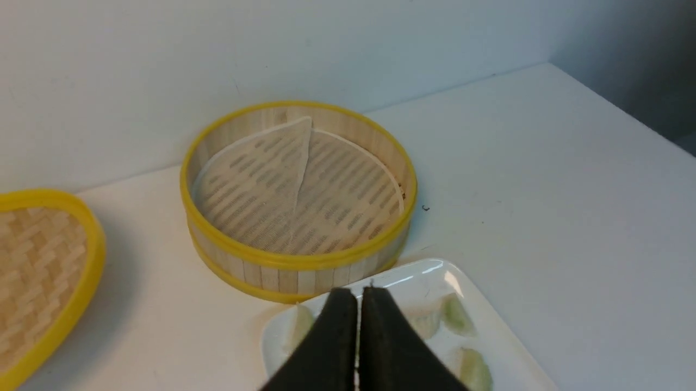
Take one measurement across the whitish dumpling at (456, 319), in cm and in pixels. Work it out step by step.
Actual size: about 4.3 cm
Edge pixels: (444, 297), (465, 336)
Size in pixels = sqrt((465 - 444)^2 + (336 - 297)^2) = 44 px
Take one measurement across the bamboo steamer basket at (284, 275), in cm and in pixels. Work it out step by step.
Actual size: about 25.7 cm
Edge pixels: (191, 235), (406, 155)
Size in pixels = sqrt((406 - 191)^2 + (235 - 155)^2) = 229 px
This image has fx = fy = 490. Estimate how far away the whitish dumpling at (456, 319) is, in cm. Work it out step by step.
Depth = focal length * actual size / size in pixels = 490 * 4.3 / 44 = 47.9 cm
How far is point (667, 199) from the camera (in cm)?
68.3
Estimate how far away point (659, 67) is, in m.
1.19
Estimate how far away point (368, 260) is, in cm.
49.4
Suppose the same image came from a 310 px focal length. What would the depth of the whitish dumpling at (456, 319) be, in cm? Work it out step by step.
Depth = focal length * actual size / size in pixels = 310 * 4.3 / 44 = 30.3 cm
